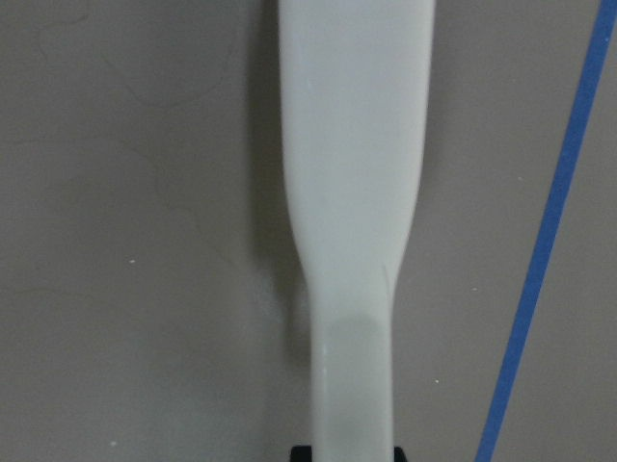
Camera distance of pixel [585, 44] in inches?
8.3

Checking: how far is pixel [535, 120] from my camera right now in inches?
8.6

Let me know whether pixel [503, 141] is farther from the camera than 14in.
No

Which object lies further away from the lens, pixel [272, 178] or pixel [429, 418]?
pixel [429, 418]

